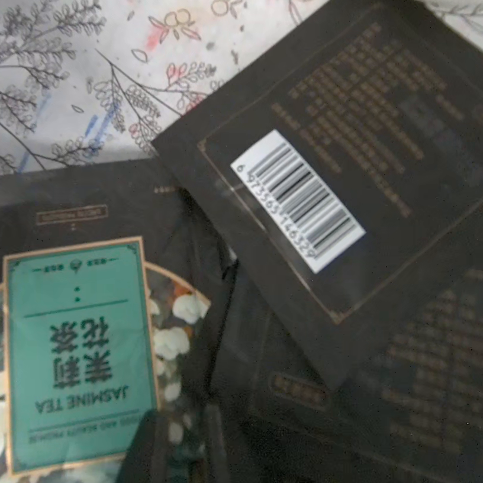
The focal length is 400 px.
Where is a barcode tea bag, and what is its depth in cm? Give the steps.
Position in the image: (370, 153)
Opposite edges: (273, 47), (454, 277)
Size in pixels = √((454 − 273)² + (277 − 47)²) = 293 px
Physical size ≈ 7.6 cm
Depth = focal length × physical size / size in pixels = 400 × 7.6 / 293 = 10.4 cm
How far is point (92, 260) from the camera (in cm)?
10.9
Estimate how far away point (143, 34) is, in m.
0.14
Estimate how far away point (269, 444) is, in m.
0.10
